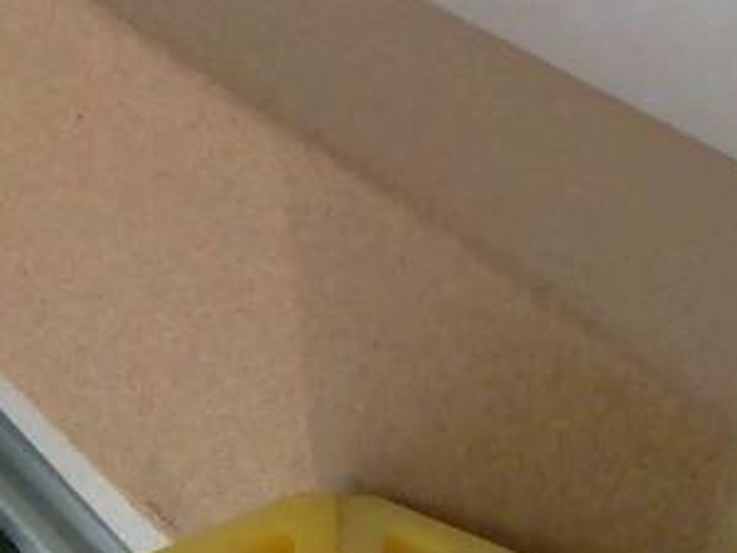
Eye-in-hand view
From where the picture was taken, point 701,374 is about 3.2 in away.
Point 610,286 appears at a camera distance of 3.6 in.
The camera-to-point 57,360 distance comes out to 4.6 in.
